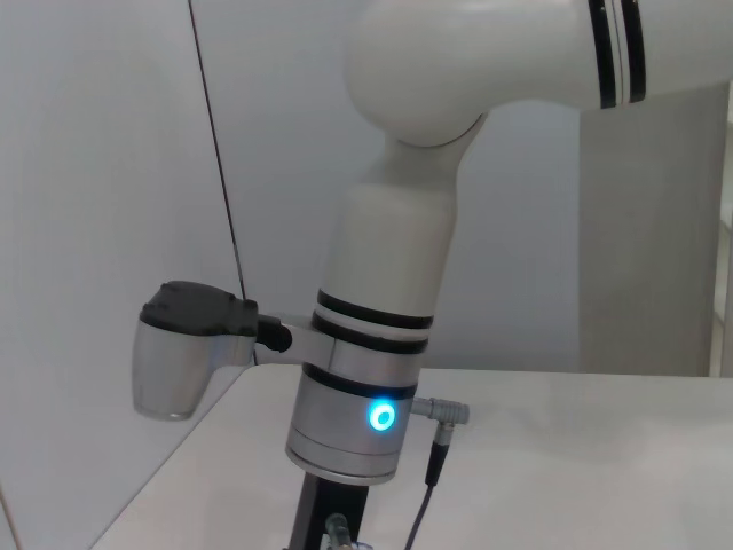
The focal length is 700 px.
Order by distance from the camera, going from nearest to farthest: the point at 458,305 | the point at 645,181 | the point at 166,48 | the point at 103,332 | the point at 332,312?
the point at 332,312 < the point at 103,332 < the point at 166,48 < the point at 458,305 < the point at 645,181

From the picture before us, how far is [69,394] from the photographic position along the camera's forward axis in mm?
541

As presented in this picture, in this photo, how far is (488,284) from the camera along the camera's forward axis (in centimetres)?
78.6

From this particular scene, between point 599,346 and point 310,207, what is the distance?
602 millimetres

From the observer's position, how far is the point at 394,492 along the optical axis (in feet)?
1.964

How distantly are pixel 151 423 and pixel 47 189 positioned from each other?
0.795 feet

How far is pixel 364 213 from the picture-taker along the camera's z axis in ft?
0.995

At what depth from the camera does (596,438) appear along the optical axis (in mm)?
640

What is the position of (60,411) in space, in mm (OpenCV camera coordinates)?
(-225, 101, 530)

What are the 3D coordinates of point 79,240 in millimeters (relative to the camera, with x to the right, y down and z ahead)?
(-221, -30, 556)

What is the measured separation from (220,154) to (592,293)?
630 mm

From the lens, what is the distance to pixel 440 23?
0.260 meters

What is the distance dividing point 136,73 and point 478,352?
18.55 inches

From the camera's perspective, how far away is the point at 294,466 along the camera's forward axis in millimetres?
650

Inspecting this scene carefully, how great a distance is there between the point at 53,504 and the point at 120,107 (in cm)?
33.0

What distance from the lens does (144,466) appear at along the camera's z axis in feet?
2.100

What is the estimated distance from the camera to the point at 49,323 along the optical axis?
522 mm

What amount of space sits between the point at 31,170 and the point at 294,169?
1.039 feet

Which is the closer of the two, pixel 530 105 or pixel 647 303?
pixel 530 105

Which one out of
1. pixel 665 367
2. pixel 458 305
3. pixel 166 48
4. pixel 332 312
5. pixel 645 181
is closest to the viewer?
pixel 332 312

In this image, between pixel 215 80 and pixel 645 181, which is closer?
pixel 215 80

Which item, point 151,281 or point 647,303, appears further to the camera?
point 647,303

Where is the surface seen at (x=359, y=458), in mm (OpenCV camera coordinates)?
(0, 81, 312)
